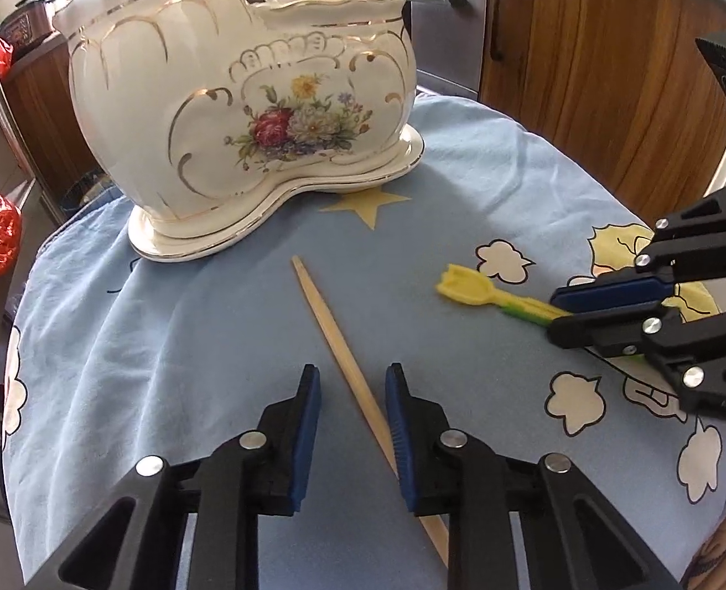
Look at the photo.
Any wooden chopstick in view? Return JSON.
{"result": true}
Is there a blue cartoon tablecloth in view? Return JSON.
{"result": true}
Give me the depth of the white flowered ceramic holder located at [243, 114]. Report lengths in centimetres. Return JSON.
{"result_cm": 11.7}
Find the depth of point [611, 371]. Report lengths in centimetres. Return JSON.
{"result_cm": 12.2}
